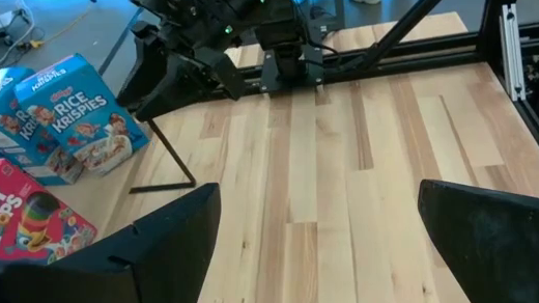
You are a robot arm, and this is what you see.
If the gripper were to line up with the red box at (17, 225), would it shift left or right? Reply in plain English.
The side of the gripper that the red box is on is the left.
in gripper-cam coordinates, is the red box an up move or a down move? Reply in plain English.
To point right at the red box, the image-frame shift for the gripper is down.
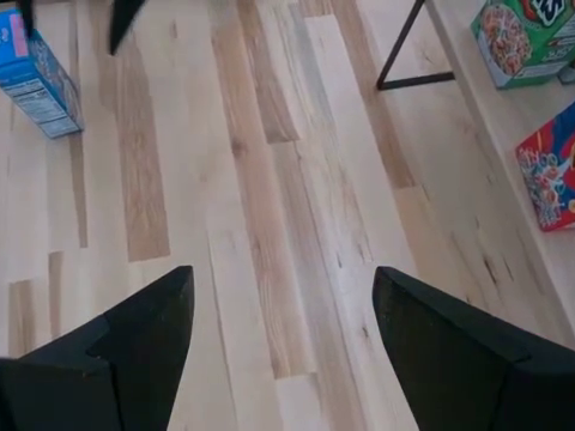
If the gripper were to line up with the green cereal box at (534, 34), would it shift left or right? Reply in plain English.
The side of the gripper that the green cereal box at (534, 34) is on is the right.
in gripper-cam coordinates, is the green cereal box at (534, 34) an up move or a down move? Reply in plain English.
To point right at the green cereal box at (534, 34), the image-frame shift for the gripper is up.
